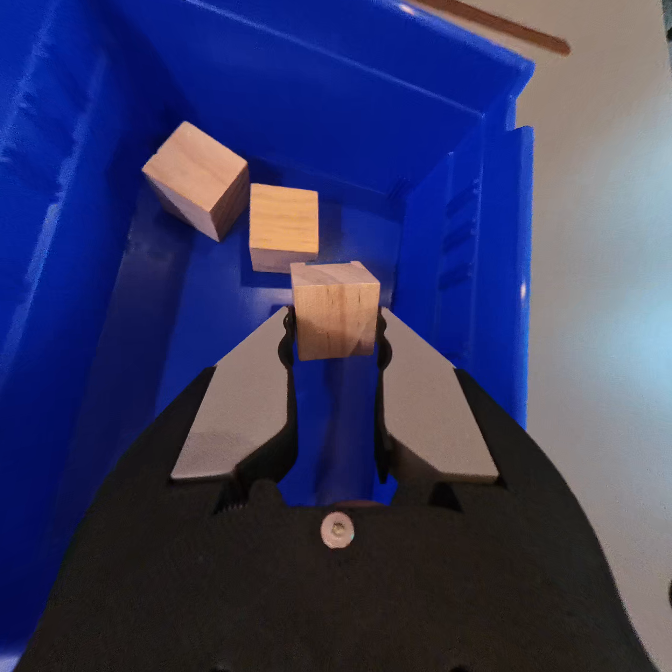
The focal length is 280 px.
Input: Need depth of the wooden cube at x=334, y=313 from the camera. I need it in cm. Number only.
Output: 12.9
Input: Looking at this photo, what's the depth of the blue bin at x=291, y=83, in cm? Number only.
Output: 15.5
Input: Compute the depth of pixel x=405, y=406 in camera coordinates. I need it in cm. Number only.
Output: 7.9
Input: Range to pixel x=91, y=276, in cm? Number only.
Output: 15.3
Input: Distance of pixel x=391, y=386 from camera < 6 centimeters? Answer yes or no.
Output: No
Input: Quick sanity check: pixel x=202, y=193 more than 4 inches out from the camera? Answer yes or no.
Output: Yes
